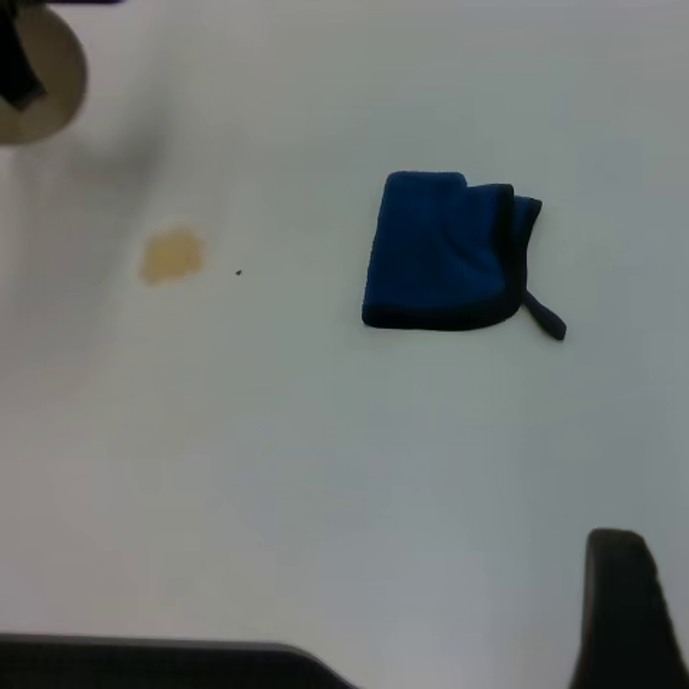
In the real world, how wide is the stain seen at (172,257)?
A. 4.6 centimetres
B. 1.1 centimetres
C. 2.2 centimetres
A
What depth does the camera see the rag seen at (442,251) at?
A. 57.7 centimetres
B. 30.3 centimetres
A
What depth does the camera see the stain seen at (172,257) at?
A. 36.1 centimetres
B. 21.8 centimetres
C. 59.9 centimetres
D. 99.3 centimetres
C
